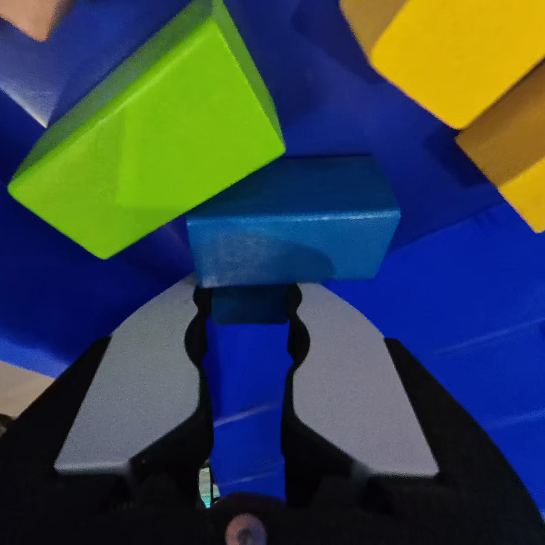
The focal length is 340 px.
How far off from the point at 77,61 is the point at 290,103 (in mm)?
57

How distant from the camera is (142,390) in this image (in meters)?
0.073

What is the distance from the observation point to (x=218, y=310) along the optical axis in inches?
5.11

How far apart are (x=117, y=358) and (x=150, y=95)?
0.196ft

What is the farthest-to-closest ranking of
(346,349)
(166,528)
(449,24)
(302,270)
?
(302,270) > (346,349) > (449,24) > (166,528)

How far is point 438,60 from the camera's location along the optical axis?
0.070m

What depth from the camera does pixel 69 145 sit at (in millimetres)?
73

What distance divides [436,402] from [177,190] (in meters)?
0.078

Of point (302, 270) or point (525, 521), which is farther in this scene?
point (302, 270)

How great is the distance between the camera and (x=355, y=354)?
0.088 metres

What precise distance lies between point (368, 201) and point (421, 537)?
0.080 meters

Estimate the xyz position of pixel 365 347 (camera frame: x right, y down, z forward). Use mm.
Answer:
(24, 21, 90)

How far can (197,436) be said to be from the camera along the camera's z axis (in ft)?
0.220

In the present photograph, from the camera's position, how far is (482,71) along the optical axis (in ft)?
0.239

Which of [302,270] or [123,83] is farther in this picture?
[302,270]

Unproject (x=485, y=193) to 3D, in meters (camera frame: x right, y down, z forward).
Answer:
(0.081, -0.029, 0.140)

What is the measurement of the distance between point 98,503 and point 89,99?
0.294 feet

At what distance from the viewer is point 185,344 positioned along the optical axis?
0.291 feet

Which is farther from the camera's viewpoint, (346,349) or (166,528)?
(346,349)

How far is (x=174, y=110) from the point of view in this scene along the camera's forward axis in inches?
2.77

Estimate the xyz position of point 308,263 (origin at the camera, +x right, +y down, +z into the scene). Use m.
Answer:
(0.011, -0.002, 0.111)

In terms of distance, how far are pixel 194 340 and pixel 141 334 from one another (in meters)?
0.015

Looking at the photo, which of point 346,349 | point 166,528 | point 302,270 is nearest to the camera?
point 166,528
